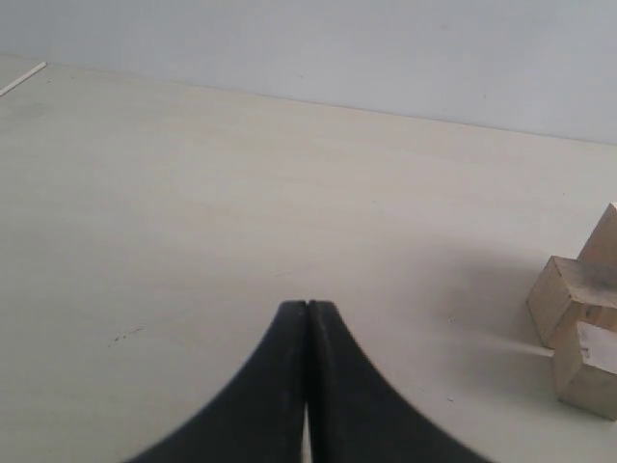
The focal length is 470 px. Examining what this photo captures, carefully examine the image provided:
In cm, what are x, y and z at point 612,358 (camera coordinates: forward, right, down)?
(30.2, 19.3, 9.3)

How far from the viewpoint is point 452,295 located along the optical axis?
0.389 metres

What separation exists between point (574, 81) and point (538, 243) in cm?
30.7

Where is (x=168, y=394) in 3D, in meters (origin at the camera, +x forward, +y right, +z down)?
(0.290, -0.084, 0.112)

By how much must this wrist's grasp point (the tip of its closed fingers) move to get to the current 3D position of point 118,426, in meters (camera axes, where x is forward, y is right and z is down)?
(0.152, -0.108, 0.091)

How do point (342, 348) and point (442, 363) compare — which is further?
point (442, 363)

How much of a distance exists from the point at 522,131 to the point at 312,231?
0.421 meters

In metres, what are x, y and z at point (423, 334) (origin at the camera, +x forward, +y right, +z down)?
(0.352, 0.086, 0.092)

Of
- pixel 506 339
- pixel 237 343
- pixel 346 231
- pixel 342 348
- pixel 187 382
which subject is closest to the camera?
pixel 342 348

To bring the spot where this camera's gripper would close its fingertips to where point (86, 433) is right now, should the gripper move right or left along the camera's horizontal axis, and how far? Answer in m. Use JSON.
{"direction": "left", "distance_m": 0.124}

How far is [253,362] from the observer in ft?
0.283

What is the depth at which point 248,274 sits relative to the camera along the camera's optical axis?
382mm

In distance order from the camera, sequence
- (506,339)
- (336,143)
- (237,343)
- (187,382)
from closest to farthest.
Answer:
(187,382) → (237,343) → (506,339) → (336,143)

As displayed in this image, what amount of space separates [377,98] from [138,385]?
20.13 inches

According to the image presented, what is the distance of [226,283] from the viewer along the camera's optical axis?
371 millimetres

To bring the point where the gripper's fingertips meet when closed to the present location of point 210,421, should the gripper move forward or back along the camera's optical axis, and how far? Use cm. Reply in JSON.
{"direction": "back", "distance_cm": 5.2}

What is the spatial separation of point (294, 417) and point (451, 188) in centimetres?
49.1

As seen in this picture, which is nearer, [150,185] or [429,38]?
[150,185]

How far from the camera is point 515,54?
2.064 ft

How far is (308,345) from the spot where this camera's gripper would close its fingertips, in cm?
2.4

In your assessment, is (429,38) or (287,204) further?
(429,38)

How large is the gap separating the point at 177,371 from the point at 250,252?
0.410ft

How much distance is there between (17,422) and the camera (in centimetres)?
26.6

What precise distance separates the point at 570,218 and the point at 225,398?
523mm

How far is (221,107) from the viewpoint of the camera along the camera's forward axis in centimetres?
63.3

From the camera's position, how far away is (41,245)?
383 mm

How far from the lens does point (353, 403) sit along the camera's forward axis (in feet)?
0.242
